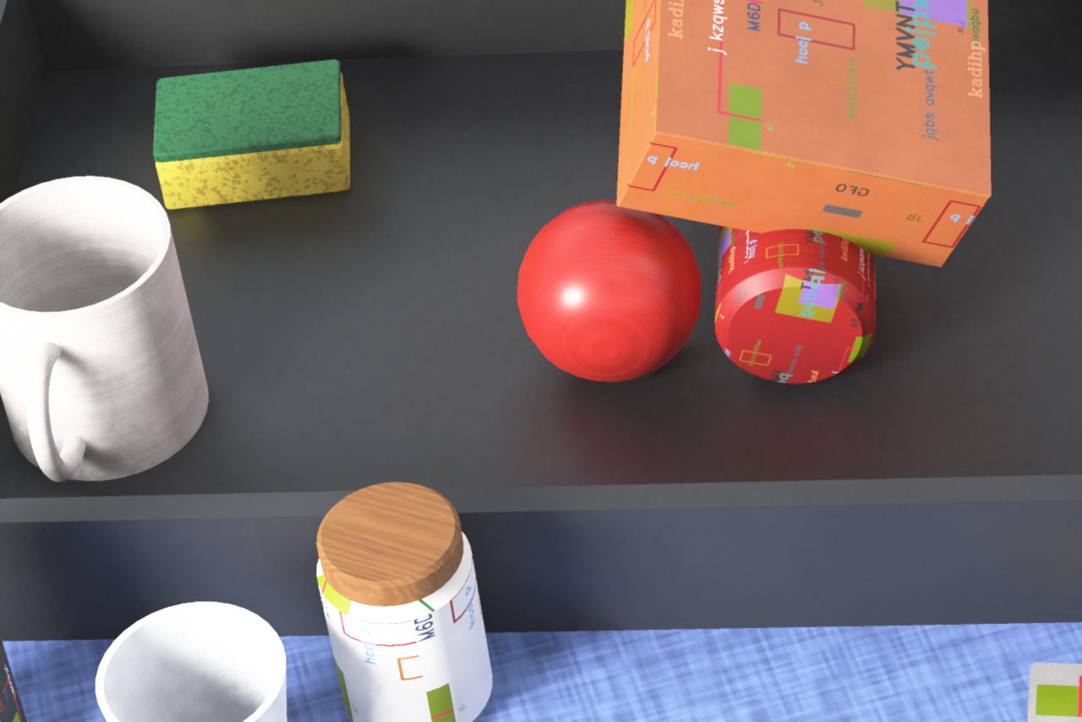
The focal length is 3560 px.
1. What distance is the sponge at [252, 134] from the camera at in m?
roughly 1.71 meters
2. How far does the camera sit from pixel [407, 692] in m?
roughly 1.45 meters
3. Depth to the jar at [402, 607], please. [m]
roughly 1.42 meters
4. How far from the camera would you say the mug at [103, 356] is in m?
roughly 1.56 meters
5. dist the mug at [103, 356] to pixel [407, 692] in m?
roughly 0.22 meters
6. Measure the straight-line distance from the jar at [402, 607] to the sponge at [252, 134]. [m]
roughly 0.37 meters
